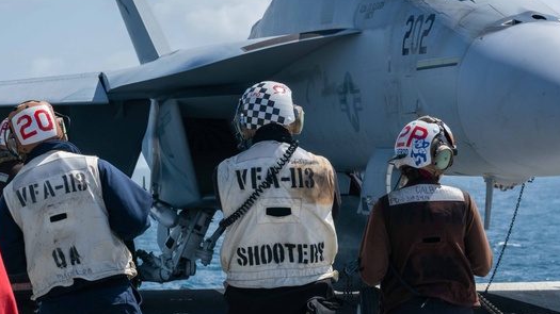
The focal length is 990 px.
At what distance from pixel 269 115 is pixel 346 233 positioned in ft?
17.6

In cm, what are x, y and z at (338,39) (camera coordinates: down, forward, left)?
(-119, 1008, -59)

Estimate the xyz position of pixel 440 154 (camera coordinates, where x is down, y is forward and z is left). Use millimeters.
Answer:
(-13, 5580, -889)

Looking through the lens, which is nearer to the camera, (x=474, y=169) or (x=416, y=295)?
(x=416, y=295)

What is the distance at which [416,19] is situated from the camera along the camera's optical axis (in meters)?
9.02

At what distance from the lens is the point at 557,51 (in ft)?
24.9

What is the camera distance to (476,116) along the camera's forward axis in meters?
7.92

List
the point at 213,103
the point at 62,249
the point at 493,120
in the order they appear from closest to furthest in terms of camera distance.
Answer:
the point at 62,249 → the point at 493,120 → the point at 213,103

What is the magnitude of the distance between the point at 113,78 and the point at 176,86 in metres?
1.50

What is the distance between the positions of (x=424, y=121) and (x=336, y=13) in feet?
16.2

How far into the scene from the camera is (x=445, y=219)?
5385 mm

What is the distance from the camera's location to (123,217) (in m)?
5.15

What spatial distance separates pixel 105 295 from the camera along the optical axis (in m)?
5.09

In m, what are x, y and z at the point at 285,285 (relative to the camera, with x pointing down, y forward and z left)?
(0.67, 5.15, -0.03)

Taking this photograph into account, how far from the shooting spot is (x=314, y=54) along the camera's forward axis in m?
10.6

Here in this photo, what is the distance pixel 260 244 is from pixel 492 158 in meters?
3.46

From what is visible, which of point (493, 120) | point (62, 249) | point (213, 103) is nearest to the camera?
point (62, 249)

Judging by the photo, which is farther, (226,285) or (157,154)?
(157,154)

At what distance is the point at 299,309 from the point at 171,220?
7303 millimetres

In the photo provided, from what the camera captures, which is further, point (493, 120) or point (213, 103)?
point (213, 103)

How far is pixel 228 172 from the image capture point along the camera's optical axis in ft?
17.5

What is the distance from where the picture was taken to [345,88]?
9.99m

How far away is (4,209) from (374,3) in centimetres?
538
